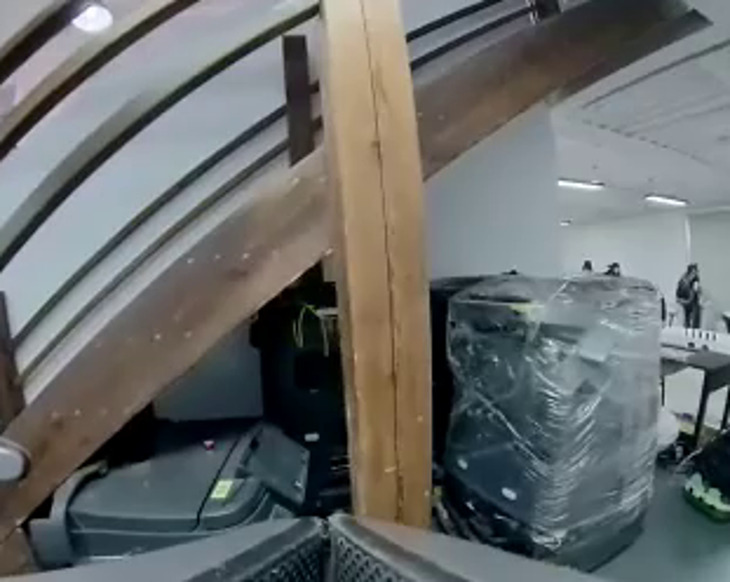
Query: In three-dimensional space, how far apart are the surface at (125, 181) and the wrapped pallet at pixel (555, 407) (centimetres)?
Result: 254 cm
Query: If I'm looking through this camera, how far away is the wrapped pallet at pixel (555, 407) (centimetres)?
Result: 97 cm
Query: how far the surface at (41, 336) from the surface at (97, 109)
Give it in centimetres.
Result: 154 cm
Query: Give me the depth of the surface at (41, 336). Give it in centimetres.
Result: 183 cm
Query: As seen in the photo, which lies farther from the camera: the surface at (461, 515) or the surface at (287, 226)?
Result: The surface at (461, 515)
